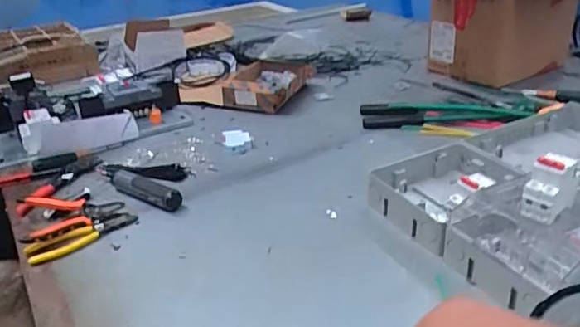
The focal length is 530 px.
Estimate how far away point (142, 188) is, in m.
0.878
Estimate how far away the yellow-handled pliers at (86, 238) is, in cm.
79.9
